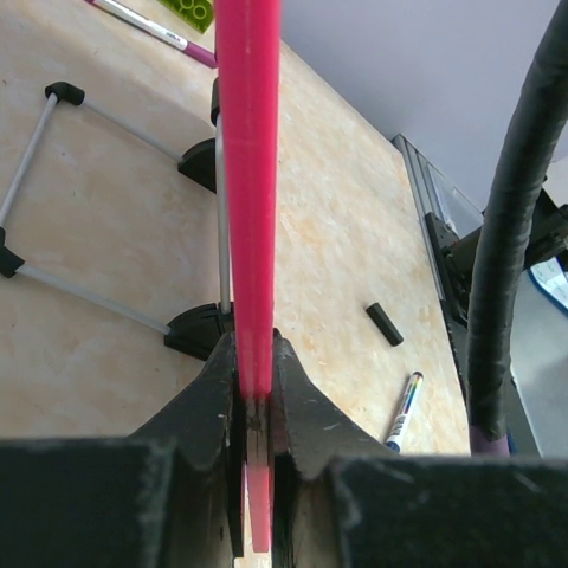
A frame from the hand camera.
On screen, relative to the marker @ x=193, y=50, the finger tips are lower.
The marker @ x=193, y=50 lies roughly 17 inches from the fingertips.
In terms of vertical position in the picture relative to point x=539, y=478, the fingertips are further up.
